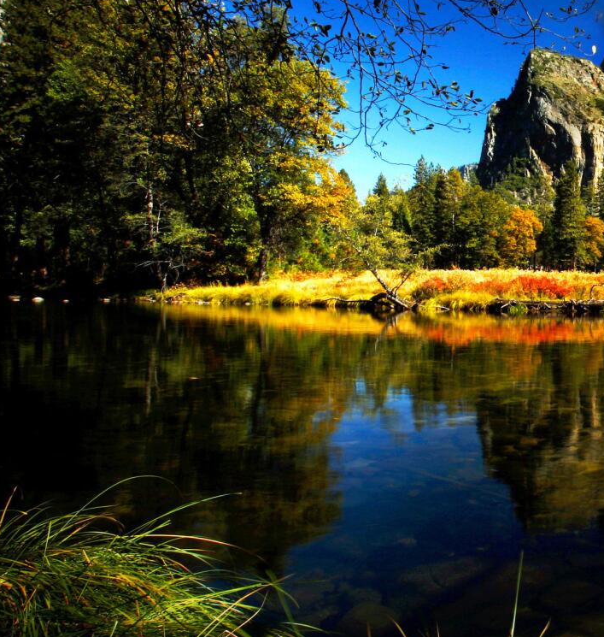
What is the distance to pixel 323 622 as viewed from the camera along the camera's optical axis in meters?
3.47

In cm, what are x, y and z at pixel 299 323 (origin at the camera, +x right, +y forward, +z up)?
(-7, 2011, -14)

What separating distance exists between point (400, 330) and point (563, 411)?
10108 millimetres

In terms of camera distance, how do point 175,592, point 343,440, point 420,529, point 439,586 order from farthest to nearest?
1. point 343,440
2. point 420,529
3. point 439,586
4. point 175,592

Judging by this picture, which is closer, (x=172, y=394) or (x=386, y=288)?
(x=172, y=394)

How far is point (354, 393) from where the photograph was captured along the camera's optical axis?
9.74 meters

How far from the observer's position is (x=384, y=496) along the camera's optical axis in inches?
217

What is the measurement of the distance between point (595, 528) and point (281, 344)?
35.2ft

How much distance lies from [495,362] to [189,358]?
6.58m

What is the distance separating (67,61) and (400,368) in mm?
21102

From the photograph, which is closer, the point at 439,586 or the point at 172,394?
the point at 439,586

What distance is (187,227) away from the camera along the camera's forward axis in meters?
28.1

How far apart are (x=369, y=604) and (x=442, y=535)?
1187 millimetres

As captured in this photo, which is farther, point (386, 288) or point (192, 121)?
point (386, 288)

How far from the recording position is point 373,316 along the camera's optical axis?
23.3 m

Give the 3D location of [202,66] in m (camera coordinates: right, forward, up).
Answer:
(-0.64, 3.77, 1.64)

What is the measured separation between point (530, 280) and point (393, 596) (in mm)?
24561

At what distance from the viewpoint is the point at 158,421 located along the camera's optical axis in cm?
780

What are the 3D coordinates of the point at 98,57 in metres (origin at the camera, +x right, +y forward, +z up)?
(-2.02, 5.81, 2.61)

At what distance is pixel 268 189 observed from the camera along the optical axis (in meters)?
29.0

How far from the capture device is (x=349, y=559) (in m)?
4.27

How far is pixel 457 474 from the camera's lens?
6022mm

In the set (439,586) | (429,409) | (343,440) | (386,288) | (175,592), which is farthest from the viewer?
(386,288)
